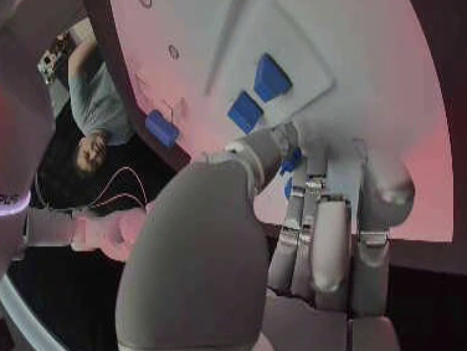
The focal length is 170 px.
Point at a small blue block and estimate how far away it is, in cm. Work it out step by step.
Location: (272, 81)
Edges: (258, 64), (278, 94)
Size in pixels = sqrt((278 - 258)^2 + (94 - 64)^2) = 36 px
Real size ≈ 1.8 cm
Distance from the camera = focal length * real size / size in pixels = 170 * 1.8 / 36 = 8.5 cm
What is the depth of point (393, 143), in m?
0.088
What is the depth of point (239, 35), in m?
0.092
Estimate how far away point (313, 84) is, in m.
0.085
